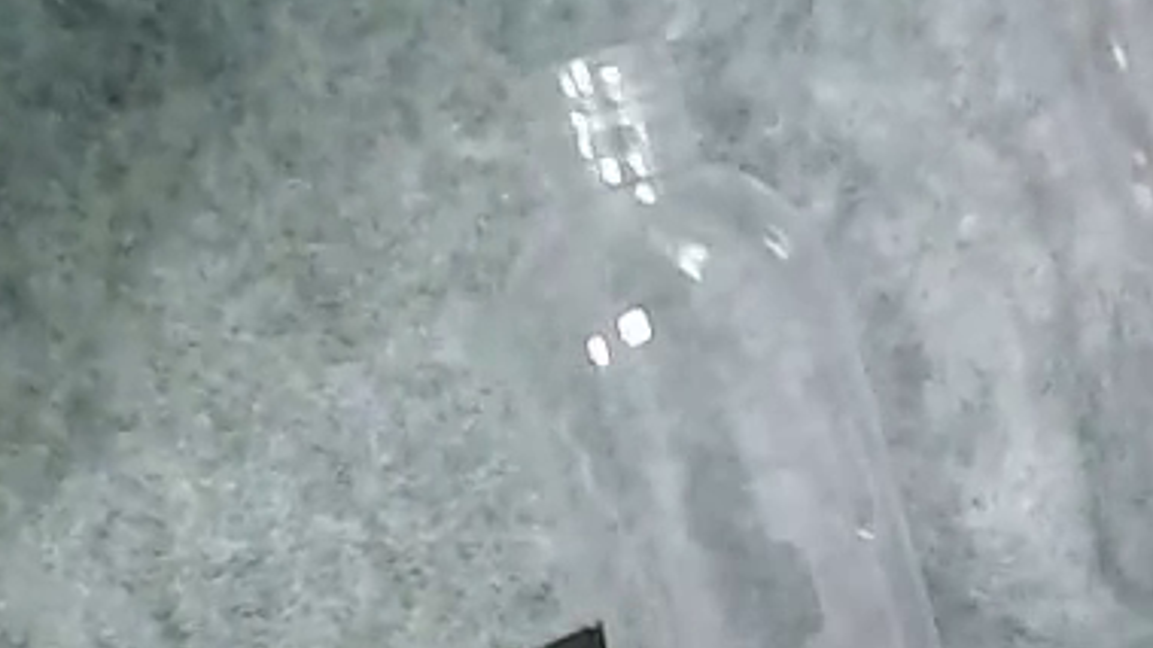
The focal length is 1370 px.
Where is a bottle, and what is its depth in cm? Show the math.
Location: (673, 296)
Edge pixels: (601, 552), (888, 473)
Apparent size = sqrt((888 - 601)^2 + (552 - 473)^2) = 298 px
Real size: about 4.2 cm
Depth = focal length * real size / apparent size = 1370 * 4.2 / 298 = 19.3 cm
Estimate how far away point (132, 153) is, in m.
0.18
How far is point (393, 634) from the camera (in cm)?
19.1
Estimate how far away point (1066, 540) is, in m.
0.20
